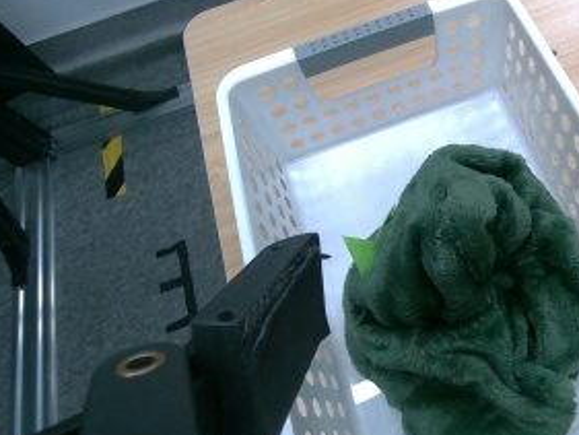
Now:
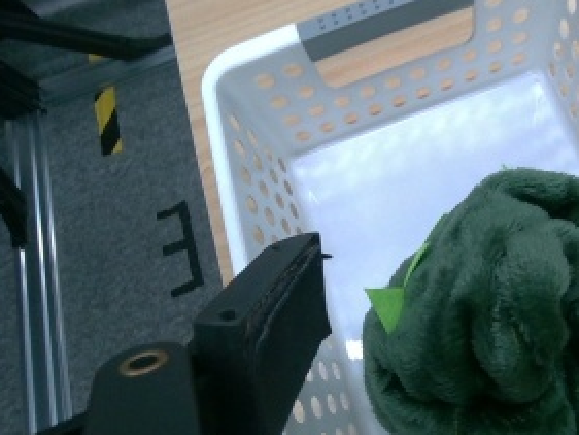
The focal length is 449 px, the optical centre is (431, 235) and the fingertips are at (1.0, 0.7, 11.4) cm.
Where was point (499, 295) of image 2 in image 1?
[441, 222]
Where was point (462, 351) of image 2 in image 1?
[414, 268]
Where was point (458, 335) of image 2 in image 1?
[411, 254]
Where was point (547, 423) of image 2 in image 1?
[486, 334]
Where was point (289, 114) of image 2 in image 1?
[286, 123]
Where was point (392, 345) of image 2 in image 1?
[364, 281]
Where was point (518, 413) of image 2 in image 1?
[463, 326]
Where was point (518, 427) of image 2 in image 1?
[463, 337]
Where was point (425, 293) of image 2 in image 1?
[389, 232]
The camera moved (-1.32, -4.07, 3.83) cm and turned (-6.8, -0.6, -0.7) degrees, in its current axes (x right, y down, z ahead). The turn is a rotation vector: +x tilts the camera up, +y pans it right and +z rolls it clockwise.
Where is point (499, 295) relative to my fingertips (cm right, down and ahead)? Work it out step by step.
Match in image 1: (441, 222)
Lens distortion: small
Corrected for the turn = (441, 222) rotated by (6.8, 0.6, 0.7) degrees = (446, 168)
Parallax in y = 168 − 295 = -127 px
Pixels from centre = 168 − 235 = -67 px
Depth = (focal length × move down − pixels from centre × move ahead) ÷ parallax = (449 × (-4.07) − (-67) × 3.83) ÷ (-127) = (-1827.43 − (-256.61)) ÷ (-127) = -1570.82 ÷ (-127) = 12.4 cm
Right of the camera = (x − centre x) × depth ÷ focal length = (499 − 431) × 12.4 ÷ 449 = 1.9 cm
Down from the camera = (y − centre y) × depth ÷ focal length = (295 − 235) × 12.4 ÷ 449 = 1.7 cm
Offset = (right, down, depth) − fingertips = (1.9, 1.7, 12.4) − (1.0, 0.7, 11.4) = (0.9, 1.0, 1.0) cm
If I closed now, would that point be between the fingertips? maybe
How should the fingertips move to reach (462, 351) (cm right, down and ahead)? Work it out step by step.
Match in image 1: (414, 268)
Lens distortion: small
Corrected for the turn = (414, 268) rotated by (6.8, 0.6, 0.7) degrees = (419, 214)
Parallax in y = 214 − 351 = -137 px
Pixels from centre = 214 − 235 = -21 px
Depth = (focal length × move down − pixels from centre × move ahead) ÷ parallax = (449 × (-4.07) − (-21) × 3.83) ÷ (-137) = (-1827.43 − (-80.43)) ÷ (-137) = -1747 ÷ (-137) = 12.8 cm
Right of the camera = (x − centre x) × depth ÷ focal length = (462 − 431) × 12.8 ÷ 449 = 0.9 cm
Down from the camera = (y − centre y) × depth ÷ focal length = (351 − 235) × 12.8 ÷ 449 = 3.3 cm
Offset = (right, down, depth) − fingertips = (0.9, 3.3, 12.8) − (1.0, 0.7, 11.4) = (-0.1, 2.6, 1.4) cm
If I closed now, would that point be between the fingertips? no
